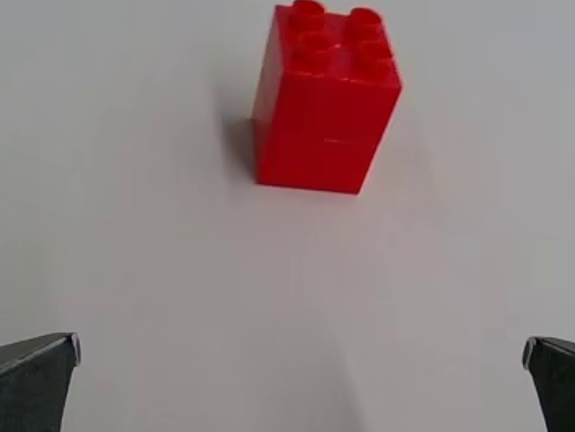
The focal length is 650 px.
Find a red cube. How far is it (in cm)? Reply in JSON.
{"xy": [324, 95], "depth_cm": 16.2}
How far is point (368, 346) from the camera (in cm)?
15.1
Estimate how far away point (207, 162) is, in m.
0.183
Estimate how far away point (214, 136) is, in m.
0.190
